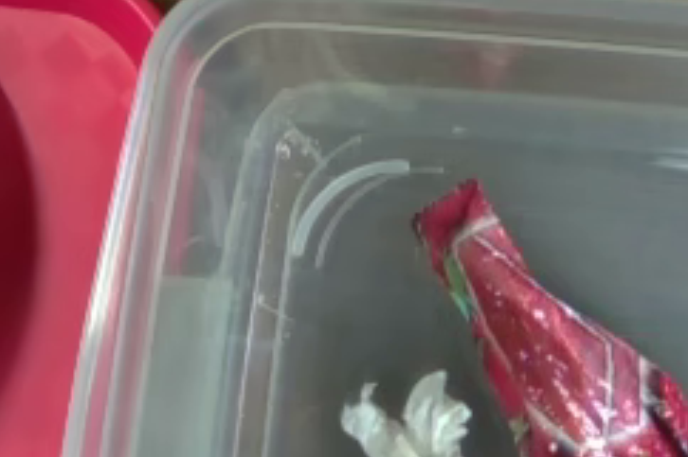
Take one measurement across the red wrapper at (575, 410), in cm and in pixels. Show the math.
True size ≈ 3.7 cm
Opposite edges: (516, 433), (665, 376)
Apparent size = √((665 − 516)² + (433 − 376)²) = 160 px
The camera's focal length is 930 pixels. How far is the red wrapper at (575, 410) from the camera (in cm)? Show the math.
Depth = focal length × true size / apparent size = 930 × 3.7 / 160 = 21.5 cm
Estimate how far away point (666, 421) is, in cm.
21.2
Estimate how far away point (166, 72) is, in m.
0.155
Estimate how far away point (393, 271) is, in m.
0.240
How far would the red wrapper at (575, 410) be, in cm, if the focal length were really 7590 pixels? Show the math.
Depth = focal length × true size / apparent size = 7590 × 3.7 / 160 = 175.5 cm
